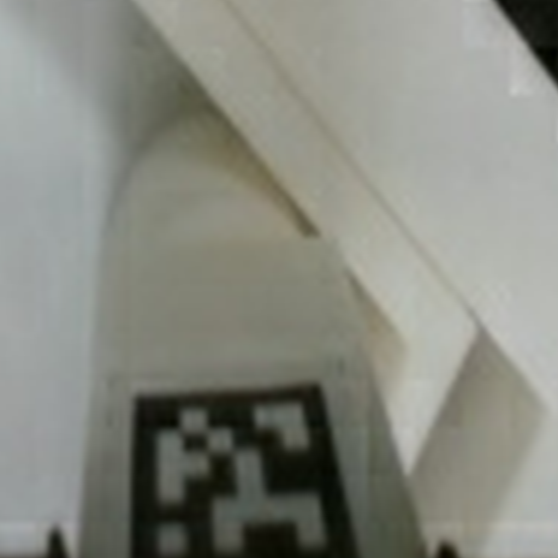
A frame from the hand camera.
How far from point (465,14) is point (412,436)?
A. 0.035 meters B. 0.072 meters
A
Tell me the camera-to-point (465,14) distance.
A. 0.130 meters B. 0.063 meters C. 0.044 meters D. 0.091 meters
A
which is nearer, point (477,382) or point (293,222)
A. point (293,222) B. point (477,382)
A
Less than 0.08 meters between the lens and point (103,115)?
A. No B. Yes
A
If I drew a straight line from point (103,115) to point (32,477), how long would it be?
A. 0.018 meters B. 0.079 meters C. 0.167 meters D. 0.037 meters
D
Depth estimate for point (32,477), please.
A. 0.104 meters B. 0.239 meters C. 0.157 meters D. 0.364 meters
C
